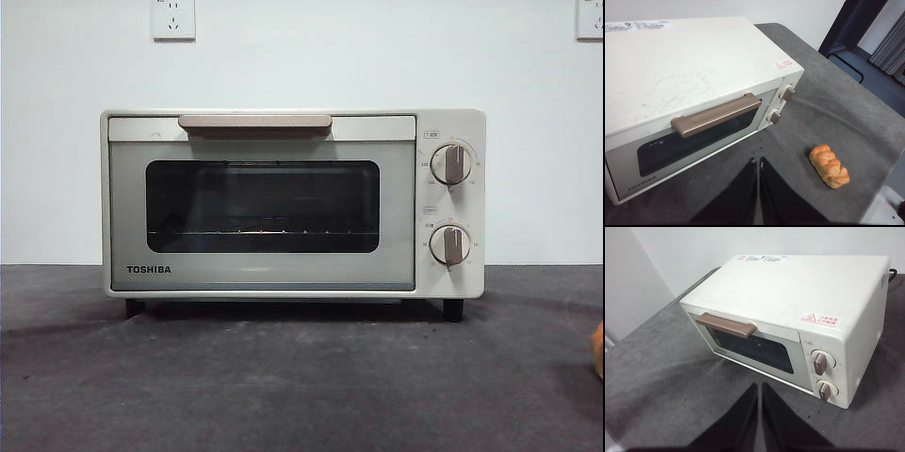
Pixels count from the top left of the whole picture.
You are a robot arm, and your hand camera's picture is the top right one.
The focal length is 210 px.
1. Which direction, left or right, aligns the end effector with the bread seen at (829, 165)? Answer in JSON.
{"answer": "right"}
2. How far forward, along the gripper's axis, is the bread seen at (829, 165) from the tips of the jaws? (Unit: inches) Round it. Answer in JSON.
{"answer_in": 13}
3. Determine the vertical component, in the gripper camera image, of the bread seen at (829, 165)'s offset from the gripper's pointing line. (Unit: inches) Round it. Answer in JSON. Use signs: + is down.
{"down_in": 9}
